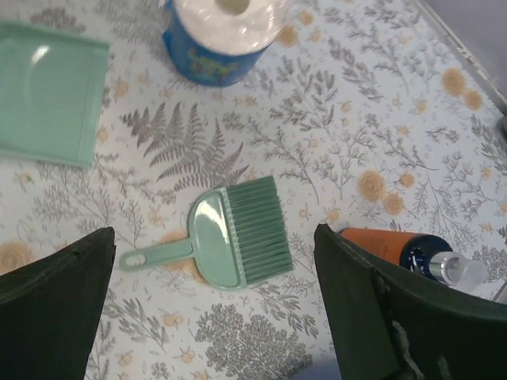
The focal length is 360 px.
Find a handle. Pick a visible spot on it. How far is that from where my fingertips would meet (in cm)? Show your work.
Where the fingertips would meet: pixel (214, 235), depth ~ 14.9 cm
Handle: pixel (165, 253), depth ~ 40.8 cm
Ahead = object depth - fingertip depth = 40.8 - 14.9 = 25.9 cm
Right of the fingertips ~ -5.8 cm
Down from the fingertips ~ 5.4 cm
Total distance = sqrt(ahead**2 + right**2 + down**2) = sqrt(25.9**2 + (-5.8)**2 + 5.4**2) = 27.1 cm
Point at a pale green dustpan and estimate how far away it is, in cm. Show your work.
Position in the image: (28, 83)
Edge pixels: (1, 152), (22, 23)
Size in the image = sqrt((22 - 1)**2 + (152 - 23)**2) = 131 px
True size ~ 14.1 cm
Distance from the camera = focal length * true size / size in the image = 360 * 14.1 / 131 = 38.7 cm
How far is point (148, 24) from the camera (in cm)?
42.0
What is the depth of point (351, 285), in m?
0.109
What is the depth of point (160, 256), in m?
0.407
